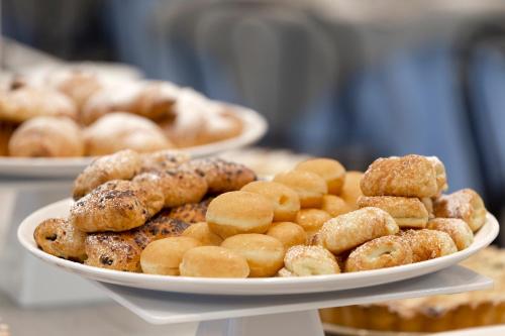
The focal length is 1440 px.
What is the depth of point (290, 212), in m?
1.167
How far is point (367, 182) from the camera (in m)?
1.181
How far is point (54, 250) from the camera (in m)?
1.160
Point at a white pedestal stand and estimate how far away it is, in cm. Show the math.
Location: (275, 306)
Endpoints: (111, 297), (490, 285)
Apparent size = √((490 - 111)² + (297 - 285)²) = 379 px
True size ≈ 29.0 cm
Distance = focal length · true size / apparent size = 1440 · 29.0 / 379 = 110.2 cm
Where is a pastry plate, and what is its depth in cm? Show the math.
Location: (243, 284)
Endpoints: (21, 243), (482, 247)
Apparent size = √((482 - 21)² + (247 - 243)²) = 461 px
True size ≈ 33.9 cm
Distance = focal length · true size / apparent size = 1440 · 33.9 / 461 = 105.9 cm
